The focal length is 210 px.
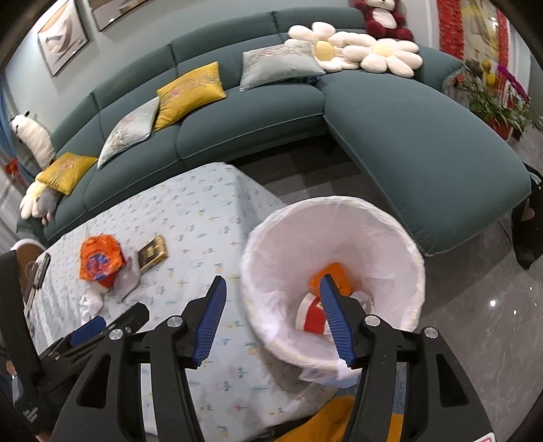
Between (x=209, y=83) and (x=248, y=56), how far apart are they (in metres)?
0.309

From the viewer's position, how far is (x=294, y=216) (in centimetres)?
32.9

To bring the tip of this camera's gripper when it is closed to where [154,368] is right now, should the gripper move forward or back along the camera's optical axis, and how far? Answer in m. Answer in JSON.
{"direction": "back", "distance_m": 0.075}

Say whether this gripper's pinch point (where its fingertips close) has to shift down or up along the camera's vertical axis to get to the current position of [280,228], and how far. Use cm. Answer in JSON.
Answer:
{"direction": "up", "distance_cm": 3.7}

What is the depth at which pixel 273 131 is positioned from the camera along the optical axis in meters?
0.854

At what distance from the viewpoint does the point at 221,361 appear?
0.237m

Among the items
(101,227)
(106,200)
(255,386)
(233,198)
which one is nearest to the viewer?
(255,386)

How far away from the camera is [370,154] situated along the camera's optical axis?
547 mm

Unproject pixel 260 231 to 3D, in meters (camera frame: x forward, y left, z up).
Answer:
(0.304, 0.018, -0.004)

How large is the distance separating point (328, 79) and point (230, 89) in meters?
0.528

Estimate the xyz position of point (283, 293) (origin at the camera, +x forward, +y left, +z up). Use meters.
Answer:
(0.378, -0.019, -0.120)

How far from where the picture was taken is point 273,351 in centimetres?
21.3

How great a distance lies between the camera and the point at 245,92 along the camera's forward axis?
0.869 meters

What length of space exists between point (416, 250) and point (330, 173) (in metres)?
0.848

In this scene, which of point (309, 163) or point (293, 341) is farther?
point (309, 163)

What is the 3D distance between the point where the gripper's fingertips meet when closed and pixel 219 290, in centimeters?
3.5

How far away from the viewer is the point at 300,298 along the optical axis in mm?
424

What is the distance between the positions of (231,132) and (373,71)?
2.840 ft

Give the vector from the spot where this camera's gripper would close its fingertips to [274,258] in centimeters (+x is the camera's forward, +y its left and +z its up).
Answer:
(22.4, -0.1, -1.3)

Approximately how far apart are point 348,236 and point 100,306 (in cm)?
54.3

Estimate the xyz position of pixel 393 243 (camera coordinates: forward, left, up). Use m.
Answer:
(0.286, -0.186, -0.023)

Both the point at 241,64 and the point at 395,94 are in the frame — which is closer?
the point at 395,94

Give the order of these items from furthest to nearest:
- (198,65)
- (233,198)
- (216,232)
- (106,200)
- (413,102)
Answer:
(198,65) > (106,200) > (413,102) > (233,198) > (216,232)

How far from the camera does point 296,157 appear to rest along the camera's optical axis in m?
1.139

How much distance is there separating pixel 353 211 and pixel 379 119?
45.2 centimetres

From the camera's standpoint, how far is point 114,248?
0.315 m

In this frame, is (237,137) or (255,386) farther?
(237,137)
